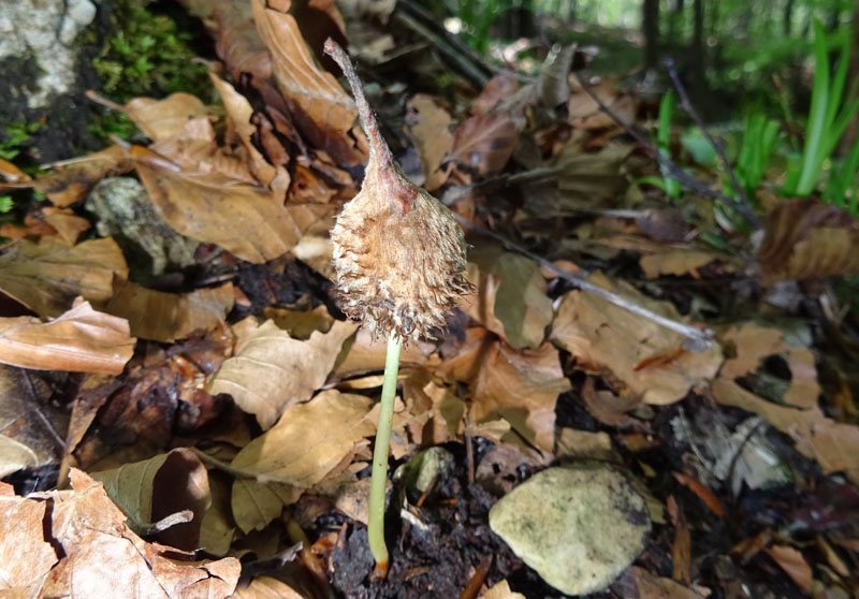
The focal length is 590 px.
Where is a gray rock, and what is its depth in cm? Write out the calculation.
Pixel: (137, 227)
Edges: (96, 186), (182, 267)
Size in pixels = sqrt((182 - 96)^2 + (267 - 186)^2) = 118 px
Real size: about 2.4 cm
Distance from the camera = focal length * real size / size in pixels = 590 * 2.4 / 118 = 12.0 cm
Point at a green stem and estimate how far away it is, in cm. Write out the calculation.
Pixel: (382, 456)
Edges: (376, 568), (393, 334)
Size in pixels = sqrt((393 - 376)^2 + (568 - 334)^2) = 235 px
Real size: about 3.4 cm
Distance from the camera = focal length * real size / size in pixels = 590 * 3.4 / 235 = 8.5 cm
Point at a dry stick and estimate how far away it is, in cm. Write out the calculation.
Pixel: (583, 283)
Edges: (454, 215), (712, 344)
Size in pixels = sqrt((712 - 454)^2 + (344 - 215)^2) = 288 px
Real size: about 6.1 cm
Distance from the camera = focal length * real size / size in pixels = 590 * 6.1 / 288 = 12.5 cm
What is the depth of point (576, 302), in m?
0.129
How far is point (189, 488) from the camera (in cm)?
8.9
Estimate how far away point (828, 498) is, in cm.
12.8
